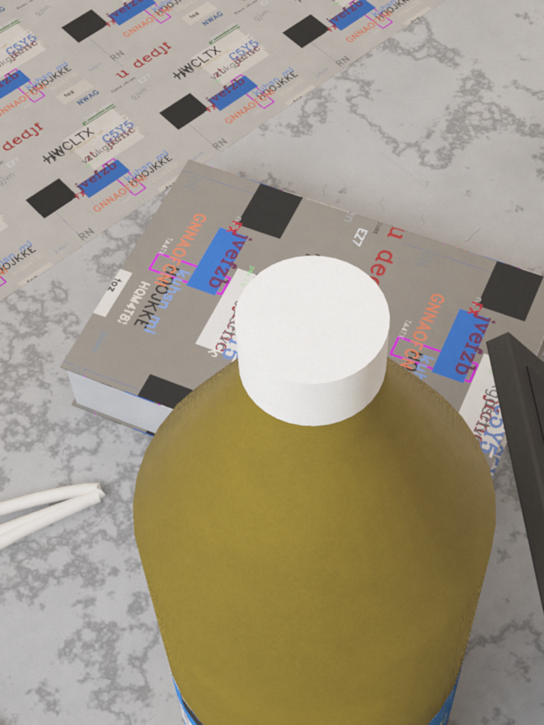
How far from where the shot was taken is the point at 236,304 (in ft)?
1.978

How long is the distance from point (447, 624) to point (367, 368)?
8.3 centimetres

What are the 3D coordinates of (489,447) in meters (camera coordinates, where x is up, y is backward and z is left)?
(-0.035, -0.560, -0.090)

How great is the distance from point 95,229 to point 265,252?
3.508 ft

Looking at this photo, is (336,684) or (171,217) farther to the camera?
(171,217)

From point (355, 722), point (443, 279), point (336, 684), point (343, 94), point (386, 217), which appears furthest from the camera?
point (343, 94)

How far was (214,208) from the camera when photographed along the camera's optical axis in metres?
0.633

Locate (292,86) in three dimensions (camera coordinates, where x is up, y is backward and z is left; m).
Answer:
(0.363, -1.778, -0.027)

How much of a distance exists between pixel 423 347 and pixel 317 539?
31.0 centimetres

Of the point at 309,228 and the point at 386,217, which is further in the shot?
the point at 386,217

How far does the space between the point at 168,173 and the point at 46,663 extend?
3.971 ft

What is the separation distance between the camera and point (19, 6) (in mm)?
1874

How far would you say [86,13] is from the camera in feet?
6.115

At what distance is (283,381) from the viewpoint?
0.255 metres

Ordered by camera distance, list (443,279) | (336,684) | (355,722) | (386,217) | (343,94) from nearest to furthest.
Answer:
(336,684)
(355,722)
(443,279)
(386,217)
(343,94)

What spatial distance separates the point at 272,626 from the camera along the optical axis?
0.981ft

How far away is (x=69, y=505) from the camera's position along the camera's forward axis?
0.582m

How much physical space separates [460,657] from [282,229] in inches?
11.96

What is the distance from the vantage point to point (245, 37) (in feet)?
6.000

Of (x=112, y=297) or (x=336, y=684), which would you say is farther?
(x=112, y=297)

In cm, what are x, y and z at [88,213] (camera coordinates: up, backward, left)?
(18.5, -167.4, 22.8)

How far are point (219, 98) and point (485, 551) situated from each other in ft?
4.952

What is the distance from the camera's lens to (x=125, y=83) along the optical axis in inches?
70.46
